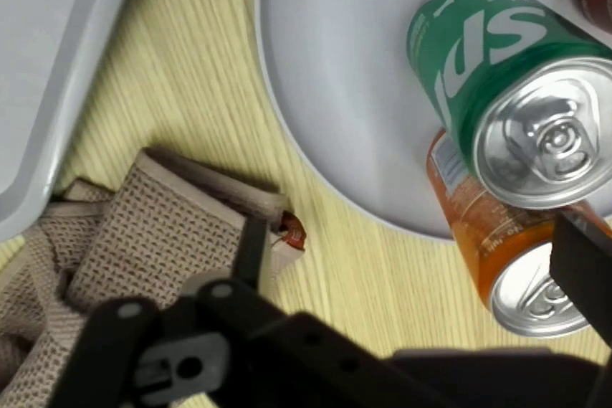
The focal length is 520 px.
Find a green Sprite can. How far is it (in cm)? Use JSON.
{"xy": [535, 94], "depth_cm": 15.5}
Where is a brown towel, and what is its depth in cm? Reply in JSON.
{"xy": [115, 246], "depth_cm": 26.4}
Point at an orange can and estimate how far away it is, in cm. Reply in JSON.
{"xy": [504, 234], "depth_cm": 20.2}
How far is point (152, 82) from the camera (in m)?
0.259
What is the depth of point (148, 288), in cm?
26.9
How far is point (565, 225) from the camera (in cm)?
15.0
